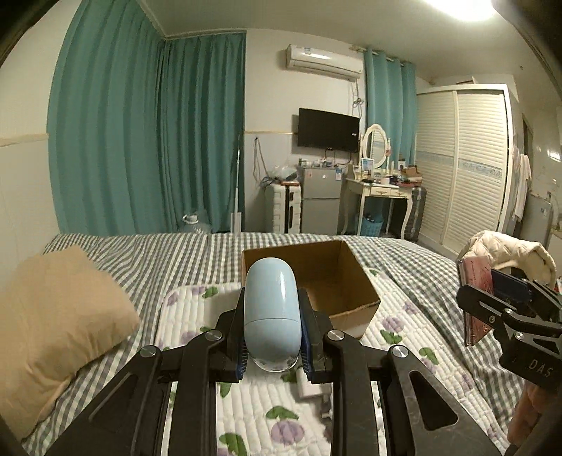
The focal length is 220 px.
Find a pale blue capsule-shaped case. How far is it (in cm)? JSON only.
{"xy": [272, 312], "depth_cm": 7.7}
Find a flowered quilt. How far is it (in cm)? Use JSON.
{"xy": [197, 315], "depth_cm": 38.9}
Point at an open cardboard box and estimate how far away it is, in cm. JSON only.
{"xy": [337, 280], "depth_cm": 47.7}
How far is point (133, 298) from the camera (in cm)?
37.1
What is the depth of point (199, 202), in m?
2.254
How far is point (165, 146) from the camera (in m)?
1.917
